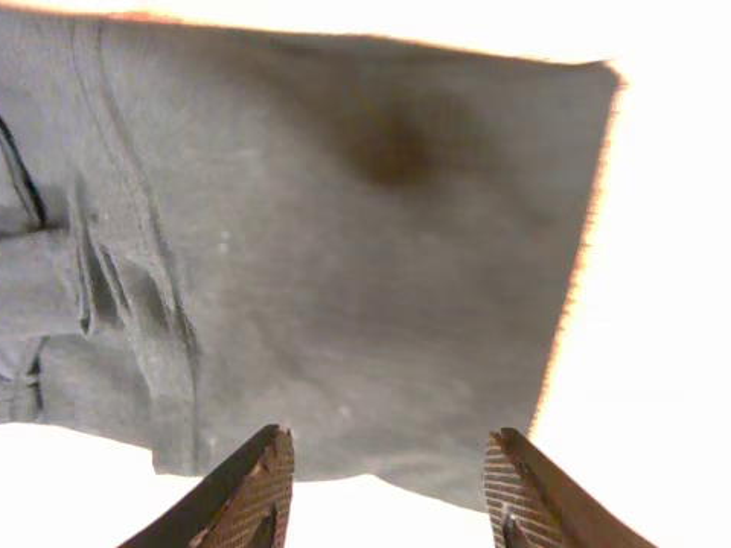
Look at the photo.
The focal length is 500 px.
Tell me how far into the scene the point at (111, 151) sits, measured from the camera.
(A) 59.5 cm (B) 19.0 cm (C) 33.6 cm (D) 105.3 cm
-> (B) 19.0 cm
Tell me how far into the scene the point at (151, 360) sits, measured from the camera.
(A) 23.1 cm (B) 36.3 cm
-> (A) 23.1 cm
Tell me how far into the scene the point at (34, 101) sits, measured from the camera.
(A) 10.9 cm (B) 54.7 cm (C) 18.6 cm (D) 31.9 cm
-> (C) 18.6 cm
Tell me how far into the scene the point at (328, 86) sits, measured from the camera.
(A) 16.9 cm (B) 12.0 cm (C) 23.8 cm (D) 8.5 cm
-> (A) 16.9 cm
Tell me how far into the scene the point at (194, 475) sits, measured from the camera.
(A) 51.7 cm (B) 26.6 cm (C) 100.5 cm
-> (B) 26.6 cm
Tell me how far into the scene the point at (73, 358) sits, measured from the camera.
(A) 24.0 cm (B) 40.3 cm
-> (A) 24.0 cm
